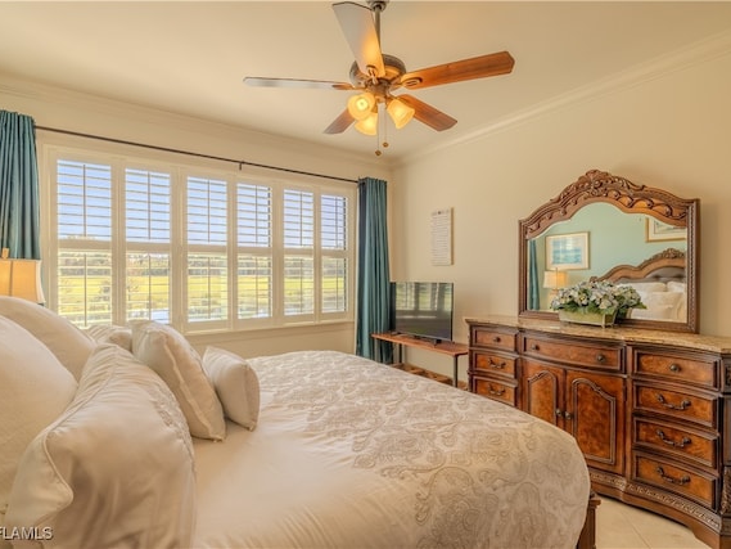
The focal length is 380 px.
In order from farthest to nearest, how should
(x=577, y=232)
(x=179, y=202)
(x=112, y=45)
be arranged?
(x=179, y=202) → (x=577, y=232) → (x=112, y=45)

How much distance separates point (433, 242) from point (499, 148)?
1.16 meters

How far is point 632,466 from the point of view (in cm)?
209

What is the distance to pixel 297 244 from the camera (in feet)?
13.1

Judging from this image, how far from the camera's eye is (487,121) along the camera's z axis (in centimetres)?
336

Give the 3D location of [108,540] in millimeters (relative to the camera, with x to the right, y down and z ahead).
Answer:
(-456, 473, 680)

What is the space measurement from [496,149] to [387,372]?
94.5 inches

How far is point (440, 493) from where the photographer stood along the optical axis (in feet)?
3.44

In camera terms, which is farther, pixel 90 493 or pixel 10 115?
pixel 10 115

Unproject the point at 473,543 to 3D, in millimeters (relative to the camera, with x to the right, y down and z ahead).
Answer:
(307, 761, 1057)

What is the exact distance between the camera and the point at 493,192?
347 cm

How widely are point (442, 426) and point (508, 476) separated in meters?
0.27

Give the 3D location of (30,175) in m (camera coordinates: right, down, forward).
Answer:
(-2.36, -0.70, 2.71)

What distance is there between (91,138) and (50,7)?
3.82 feet

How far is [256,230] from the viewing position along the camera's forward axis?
12.4 ft

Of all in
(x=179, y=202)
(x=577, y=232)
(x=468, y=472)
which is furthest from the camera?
(x=179, y=202)

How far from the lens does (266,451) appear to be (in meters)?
1.24

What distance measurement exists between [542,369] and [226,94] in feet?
10.1

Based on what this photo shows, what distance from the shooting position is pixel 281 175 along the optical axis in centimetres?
387

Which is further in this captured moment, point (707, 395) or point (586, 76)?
point (586, 76)

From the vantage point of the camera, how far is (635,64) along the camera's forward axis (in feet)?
7.97

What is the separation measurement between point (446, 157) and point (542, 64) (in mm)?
1550

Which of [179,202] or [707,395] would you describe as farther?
[179,202]
